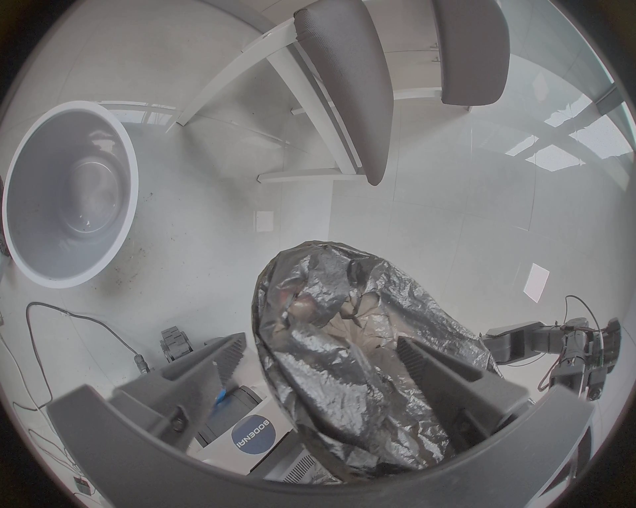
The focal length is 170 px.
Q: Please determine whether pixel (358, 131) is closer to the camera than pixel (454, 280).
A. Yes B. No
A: A.
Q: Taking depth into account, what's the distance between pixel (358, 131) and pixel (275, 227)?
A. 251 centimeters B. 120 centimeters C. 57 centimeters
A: C.
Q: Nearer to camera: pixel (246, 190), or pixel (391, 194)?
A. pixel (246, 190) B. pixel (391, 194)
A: A.
